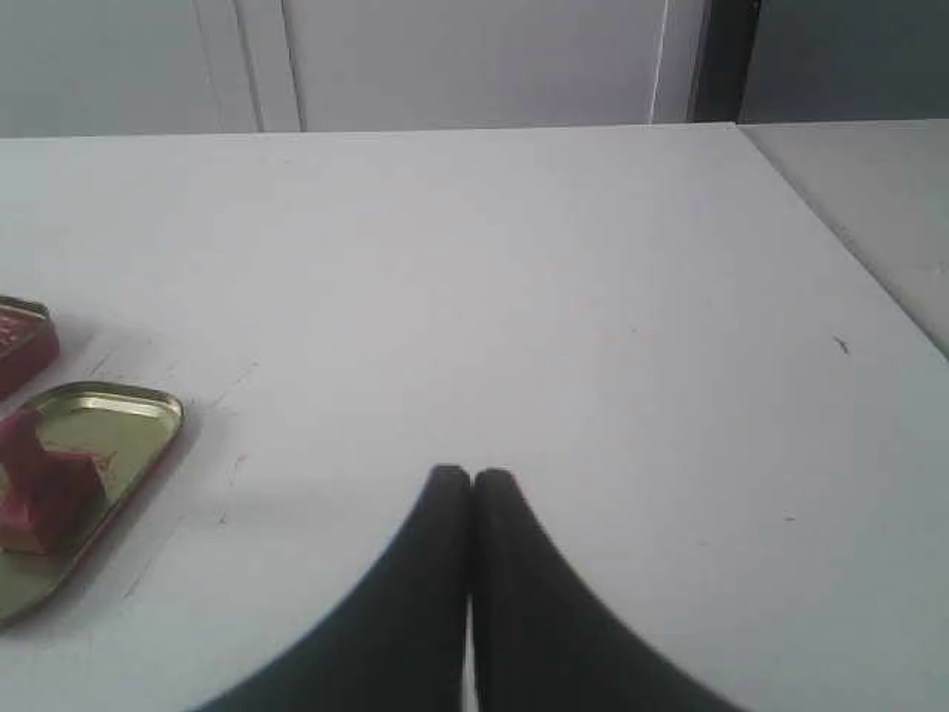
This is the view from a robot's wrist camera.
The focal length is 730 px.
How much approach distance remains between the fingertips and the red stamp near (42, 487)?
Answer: 173 mm
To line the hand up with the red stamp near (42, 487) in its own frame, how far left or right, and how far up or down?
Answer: Left 182 mm and down 104 mm
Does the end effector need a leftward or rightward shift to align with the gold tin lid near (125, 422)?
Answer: Left
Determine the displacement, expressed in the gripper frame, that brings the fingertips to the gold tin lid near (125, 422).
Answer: Left 175 mm, down 107 mm and forward 238 mm
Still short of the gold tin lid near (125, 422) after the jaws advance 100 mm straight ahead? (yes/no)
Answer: Yes
